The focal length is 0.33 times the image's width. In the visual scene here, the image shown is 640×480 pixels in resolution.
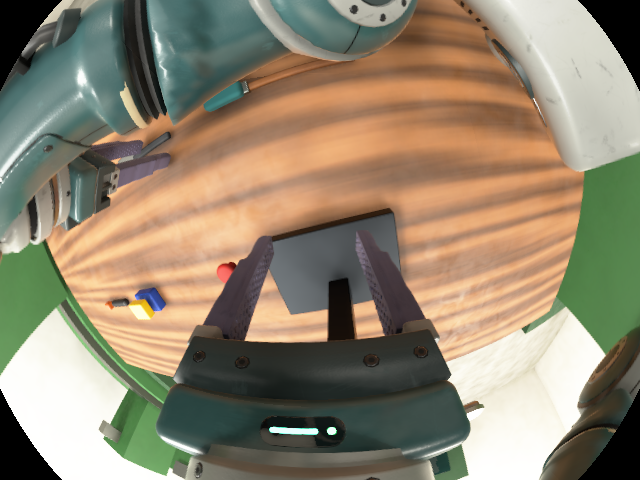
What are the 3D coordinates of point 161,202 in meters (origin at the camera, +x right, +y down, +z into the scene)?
(-0.214, -0.051, 0.228)

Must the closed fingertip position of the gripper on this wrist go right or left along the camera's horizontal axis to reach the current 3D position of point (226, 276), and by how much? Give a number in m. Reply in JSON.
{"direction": "left", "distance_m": 0.059}

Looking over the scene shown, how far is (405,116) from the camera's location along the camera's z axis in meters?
0.179

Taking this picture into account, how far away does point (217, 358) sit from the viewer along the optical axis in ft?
0.171

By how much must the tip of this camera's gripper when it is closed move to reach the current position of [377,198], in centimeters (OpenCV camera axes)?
(6.6, -4.6, 5.0)

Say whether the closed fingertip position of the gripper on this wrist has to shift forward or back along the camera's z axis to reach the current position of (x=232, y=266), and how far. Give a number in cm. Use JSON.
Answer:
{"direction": "back", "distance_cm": 3.6}

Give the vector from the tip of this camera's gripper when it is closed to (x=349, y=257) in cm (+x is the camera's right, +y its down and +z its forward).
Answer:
(3.7, 1.7, 6.2)

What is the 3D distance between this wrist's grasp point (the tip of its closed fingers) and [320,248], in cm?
5.9

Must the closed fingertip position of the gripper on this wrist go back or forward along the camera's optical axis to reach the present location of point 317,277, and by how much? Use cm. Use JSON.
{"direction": "forward", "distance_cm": 7.4}

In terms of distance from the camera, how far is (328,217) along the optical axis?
0.755 ft

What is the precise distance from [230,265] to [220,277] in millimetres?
13

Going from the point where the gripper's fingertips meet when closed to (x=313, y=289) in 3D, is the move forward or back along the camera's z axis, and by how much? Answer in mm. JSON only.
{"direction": "forward", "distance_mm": 82}

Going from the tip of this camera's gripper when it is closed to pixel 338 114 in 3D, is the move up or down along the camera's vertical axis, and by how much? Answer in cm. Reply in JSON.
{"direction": "up", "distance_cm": 12.5}

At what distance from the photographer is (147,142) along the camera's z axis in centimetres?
19.3

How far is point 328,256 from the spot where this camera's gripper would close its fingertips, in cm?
6.6

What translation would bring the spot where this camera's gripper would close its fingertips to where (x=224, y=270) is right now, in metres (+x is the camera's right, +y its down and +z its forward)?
(-0.059, 0.018, -0.037)

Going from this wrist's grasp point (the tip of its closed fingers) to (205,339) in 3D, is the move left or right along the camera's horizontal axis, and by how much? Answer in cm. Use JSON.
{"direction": "left", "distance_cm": 3.4}

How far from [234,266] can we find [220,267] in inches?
0.46

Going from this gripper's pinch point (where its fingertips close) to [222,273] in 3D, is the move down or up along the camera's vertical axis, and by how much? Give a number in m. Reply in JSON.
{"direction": "down", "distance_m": 0.021}
